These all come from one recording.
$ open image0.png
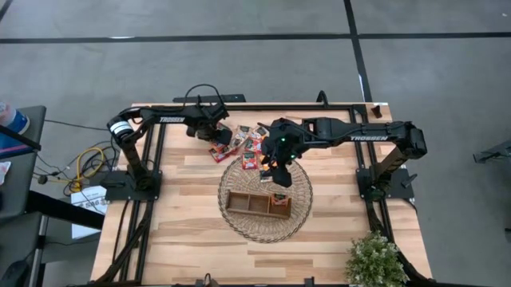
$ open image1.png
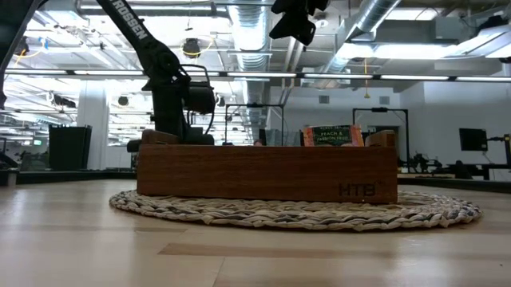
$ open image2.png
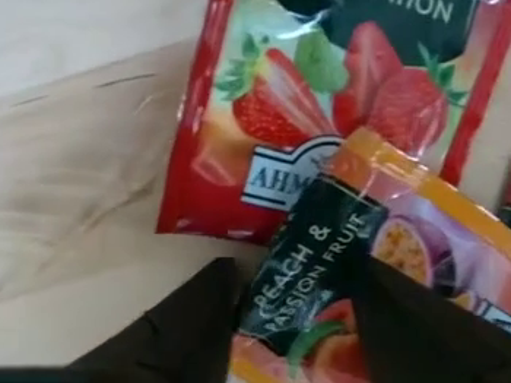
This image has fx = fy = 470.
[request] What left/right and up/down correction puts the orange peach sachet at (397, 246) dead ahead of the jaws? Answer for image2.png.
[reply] 1.9 cm to the right and 1.3 cm up should do it.
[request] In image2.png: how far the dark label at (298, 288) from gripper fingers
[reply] 1.1 cm, roughly.
